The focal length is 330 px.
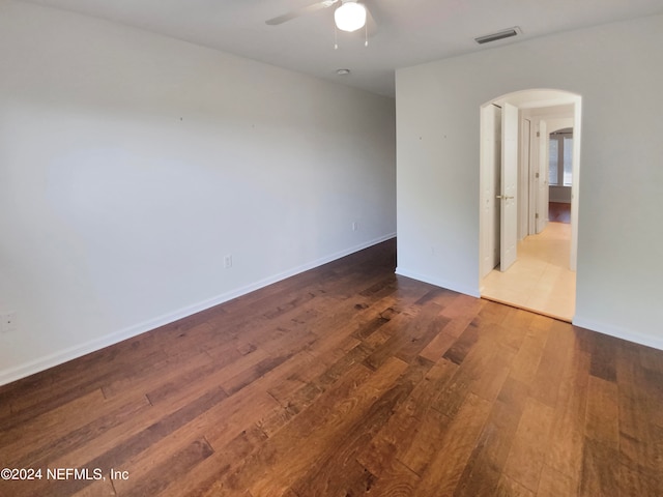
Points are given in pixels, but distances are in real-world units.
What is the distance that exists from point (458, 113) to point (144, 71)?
2.96 m

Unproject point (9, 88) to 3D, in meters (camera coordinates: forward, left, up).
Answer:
(2.23, 2.16, 1.07)

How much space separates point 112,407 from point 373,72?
4127 millimetres

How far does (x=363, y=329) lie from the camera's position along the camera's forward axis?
9.77 feet

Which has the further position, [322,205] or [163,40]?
[322,205]

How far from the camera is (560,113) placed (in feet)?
20.2

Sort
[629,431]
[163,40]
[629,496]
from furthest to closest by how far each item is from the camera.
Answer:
[163,40] → [629,431] → [629,496]

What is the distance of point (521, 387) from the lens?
2.17 metres

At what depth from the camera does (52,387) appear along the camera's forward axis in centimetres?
234

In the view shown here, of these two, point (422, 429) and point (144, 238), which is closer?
point (422, 429)

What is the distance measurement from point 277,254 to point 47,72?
2.62 m

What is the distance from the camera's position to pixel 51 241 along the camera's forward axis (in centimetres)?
249

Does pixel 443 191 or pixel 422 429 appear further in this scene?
pixel 443 191

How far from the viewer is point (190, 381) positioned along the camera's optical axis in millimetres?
2359

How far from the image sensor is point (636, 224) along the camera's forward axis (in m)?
2.59

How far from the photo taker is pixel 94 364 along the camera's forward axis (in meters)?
2.59

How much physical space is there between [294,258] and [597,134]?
3319 millimetres

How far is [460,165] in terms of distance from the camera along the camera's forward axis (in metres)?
3.55

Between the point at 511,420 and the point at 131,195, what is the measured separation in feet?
10.6

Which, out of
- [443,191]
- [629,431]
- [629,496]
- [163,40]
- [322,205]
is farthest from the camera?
[322,205]

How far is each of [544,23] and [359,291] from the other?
2887mm

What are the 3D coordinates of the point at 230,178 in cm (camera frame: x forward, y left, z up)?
(357, 108, 75)

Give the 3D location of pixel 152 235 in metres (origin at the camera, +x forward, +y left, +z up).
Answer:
(3.02, 1.62, 0.12)
